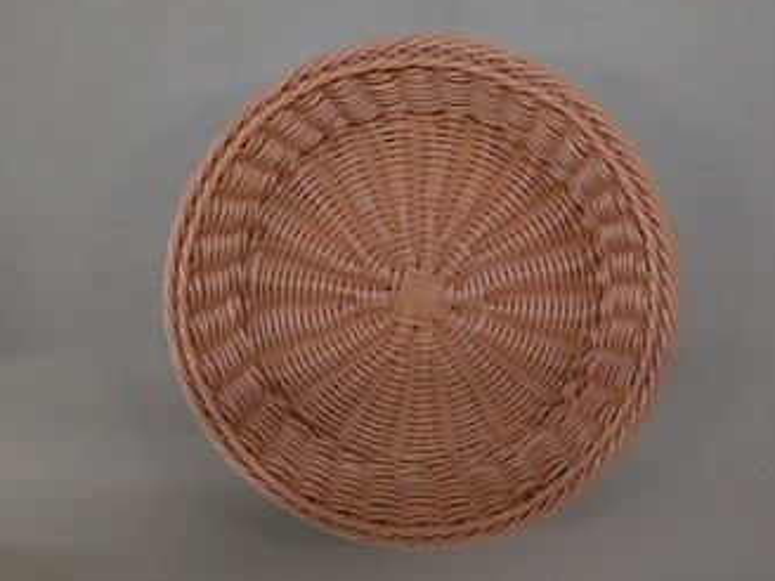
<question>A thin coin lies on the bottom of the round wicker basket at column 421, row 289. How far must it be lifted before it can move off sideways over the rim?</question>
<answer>4.6 cm</answer>
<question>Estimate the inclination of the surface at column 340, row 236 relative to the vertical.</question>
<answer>89°</answer>
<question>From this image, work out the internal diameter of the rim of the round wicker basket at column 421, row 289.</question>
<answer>27.4 cm</answer>
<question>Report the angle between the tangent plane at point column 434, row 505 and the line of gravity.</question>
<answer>38°</answer>
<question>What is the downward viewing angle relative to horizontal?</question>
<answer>83°</answer>
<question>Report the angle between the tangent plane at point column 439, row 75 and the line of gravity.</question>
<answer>30°</answer>
